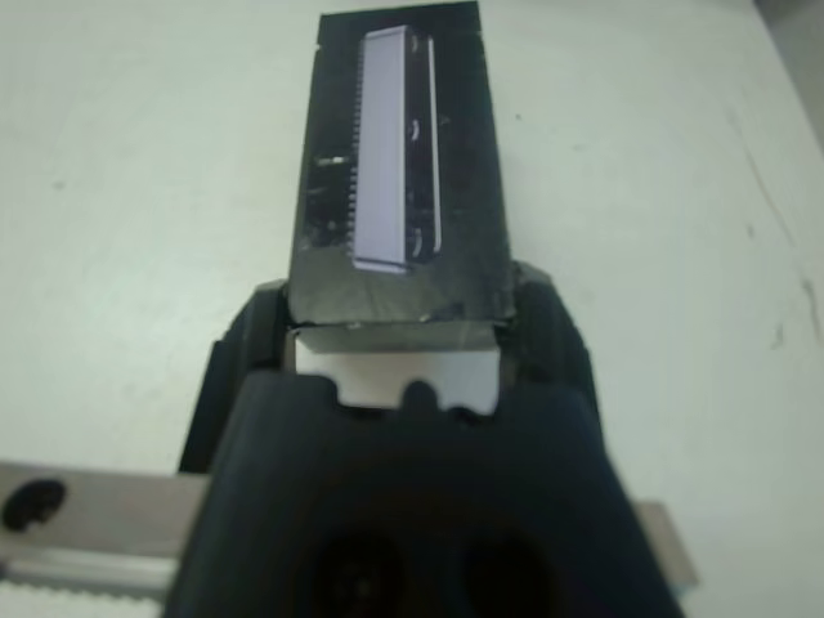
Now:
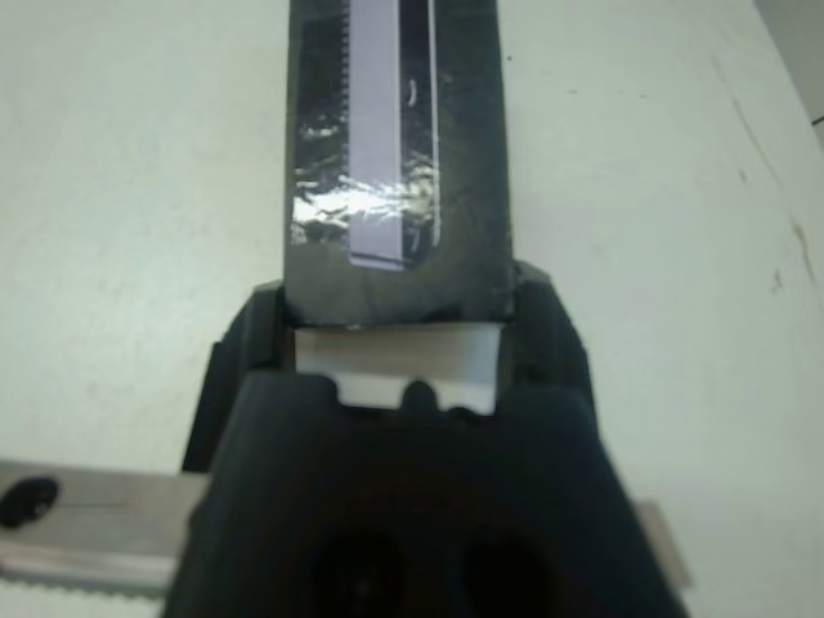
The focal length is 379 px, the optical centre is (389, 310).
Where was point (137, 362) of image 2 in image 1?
[149, 369]
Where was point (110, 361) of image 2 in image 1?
[126, 366]
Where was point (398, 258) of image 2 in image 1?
moved
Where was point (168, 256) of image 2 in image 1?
[187, 278]
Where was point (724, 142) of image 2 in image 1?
[731, 195]
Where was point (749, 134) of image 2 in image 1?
[760, 188]
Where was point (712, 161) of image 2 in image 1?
[717, 214]
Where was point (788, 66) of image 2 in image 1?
[809, 120]
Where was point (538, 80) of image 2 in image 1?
[543, 132]
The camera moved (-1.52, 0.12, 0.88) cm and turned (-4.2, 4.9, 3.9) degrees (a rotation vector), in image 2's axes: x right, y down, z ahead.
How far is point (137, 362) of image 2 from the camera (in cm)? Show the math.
In image 1: (149, 369)
Lens distortion: small
Without the rotation = (149, 369) rotated by (4.2, -4.9, -3.9) degrees = (108, 362)
Disparity in x = 108 − 137 = -29 px
Pixels from centre = 108 − 389 = -281 px
Depth = (focal length × move right − pixels from centre × move ahead) / disparity = (379 × (-1.52) − (-281) × 0.88) / (-29) = (-576.08 − (-247.28)) / (-29) = -328.8 / (-29) = 11.3 cm
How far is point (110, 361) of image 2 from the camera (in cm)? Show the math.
In image 1: (126, 366)
Lens distortion: small
Without the rotation = (126, 366) rotated by (4.2, -4.9, -3.9) degrees = (82, 360)
Disparity in x = 82 − 110 = -28 px
Pixels from centre = 82 − 389 = -307 px
Depth = (focal length × move right − pixels from centre × move ahead) / disparity = (379 × (-1.52) − (-307) × 0.88) / (-28) = (-576.08 − (-270.16)) / (-28) = -305.92 / (-28) = 10.9 cm
